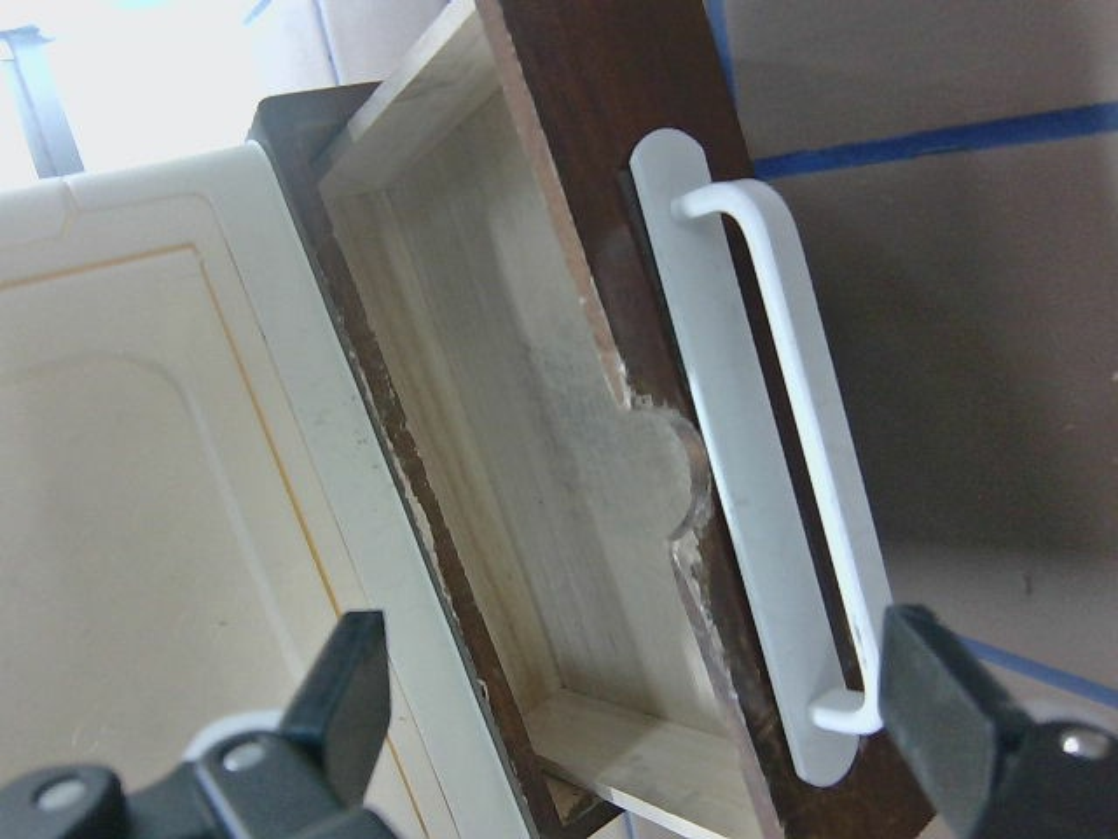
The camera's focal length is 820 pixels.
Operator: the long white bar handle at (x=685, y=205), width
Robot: roughly 0.038 meters
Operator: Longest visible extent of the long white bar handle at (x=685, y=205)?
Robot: roughly 0.174 meters
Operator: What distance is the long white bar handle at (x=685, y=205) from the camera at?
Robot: roughly 0.225 meters
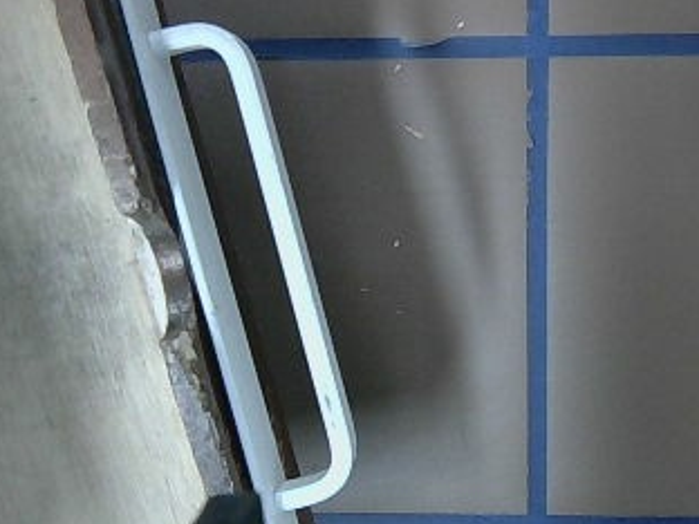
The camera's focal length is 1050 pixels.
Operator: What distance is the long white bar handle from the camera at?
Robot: roughly 0.335 meters
